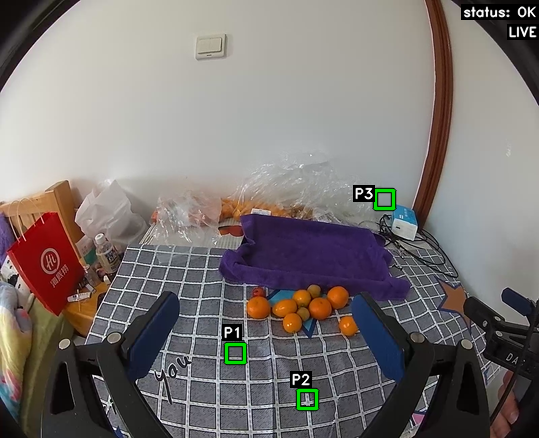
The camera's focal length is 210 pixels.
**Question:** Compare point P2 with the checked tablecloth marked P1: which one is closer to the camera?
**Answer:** point P2

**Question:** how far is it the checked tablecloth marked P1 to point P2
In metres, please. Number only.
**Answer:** 0.128

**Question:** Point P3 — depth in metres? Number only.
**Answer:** 0.673

